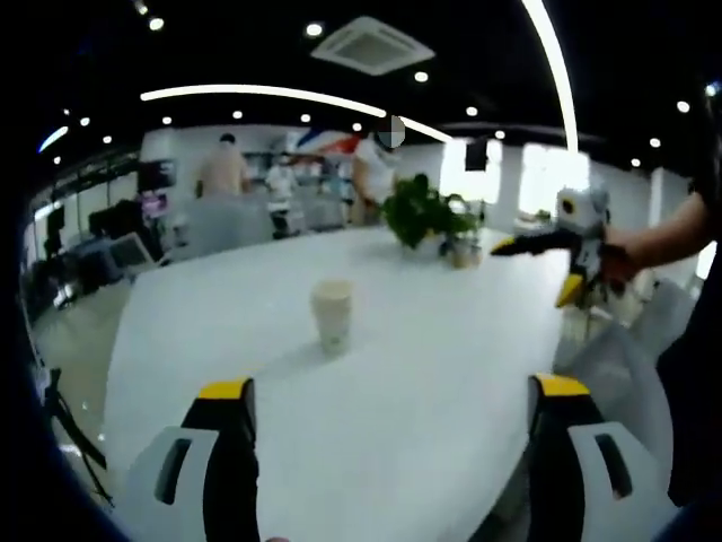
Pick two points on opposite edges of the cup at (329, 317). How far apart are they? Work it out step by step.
Real span ≈ 5.6 cm
Edge pixels: (315, 317), (350, 317)
Span in the image = 350 − 315 = 35 px
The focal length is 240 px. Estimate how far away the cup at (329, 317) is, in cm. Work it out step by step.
Distance = focal length × real span ÷ span in the image = 240 × 5.6 ÷ 35 = 38.4 cm
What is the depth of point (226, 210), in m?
0.911
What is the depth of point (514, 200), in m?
4.403
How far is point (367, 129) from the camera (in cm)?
530.1
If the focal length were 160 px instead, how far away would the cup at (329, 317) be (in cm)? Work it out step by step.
Distance = focal length × real span ÷ span in the image = 160 × 5.6 ÷ 35 = 25.6 cm
